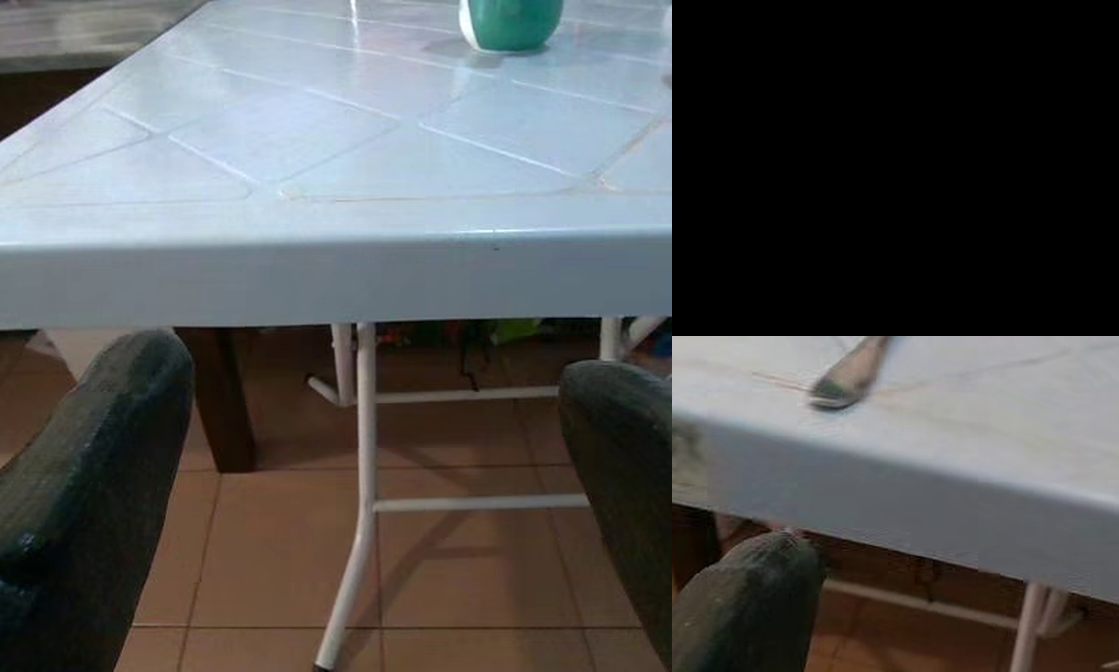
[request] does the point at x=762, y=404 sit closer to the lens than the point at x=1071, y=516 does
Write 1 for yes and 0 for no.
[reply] 0
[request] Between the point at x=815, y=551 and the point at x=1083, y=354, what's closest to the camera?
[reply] The point at x=815, y=551
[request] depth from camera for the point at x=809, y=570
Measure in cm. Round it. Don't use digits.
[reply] Nine centimetres
